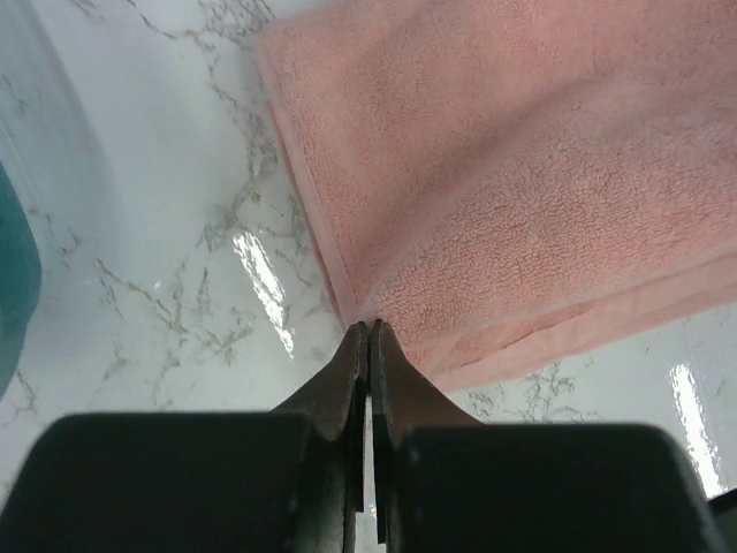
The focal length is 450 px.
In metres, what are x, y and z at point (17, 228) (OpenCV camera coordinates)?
(-0.172, -0.024, 0.214)

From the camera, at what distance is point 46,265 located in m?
0.224

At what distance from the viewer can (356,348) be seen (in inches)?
4.72

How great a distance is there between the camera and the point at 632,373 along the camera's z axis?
10.83 inches

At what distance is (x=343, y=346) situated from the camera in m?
0.122

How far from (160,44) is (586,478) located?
9.69 inches

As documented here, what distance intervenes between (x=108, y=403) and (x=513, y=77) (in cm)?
26.4

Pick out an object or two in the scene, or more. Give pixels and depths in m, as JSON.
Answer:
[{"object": "towel", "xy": [517, 173], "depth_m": 0.162}]

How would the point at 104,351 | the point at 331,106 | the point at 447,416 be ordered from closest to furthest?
the point at 447,416 < the point at 331,106 < the point at 104,351

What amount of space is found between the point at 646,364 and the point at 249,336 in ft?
0.780

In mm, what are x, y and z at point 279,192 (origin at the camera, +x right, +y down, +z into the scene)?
(-49, -43, 230)

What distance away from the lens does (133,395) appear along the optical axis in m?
0.242

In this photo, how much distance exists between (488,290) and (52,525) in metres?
0.144

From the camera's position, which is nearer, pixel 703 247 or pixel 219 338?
pixel 703 247

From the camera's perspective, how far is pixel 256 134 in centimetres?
22.3

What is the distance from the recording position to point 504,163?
6.52 inches

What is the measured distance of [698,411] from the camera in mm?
286

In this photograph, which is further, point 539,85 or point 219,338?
point 219,338
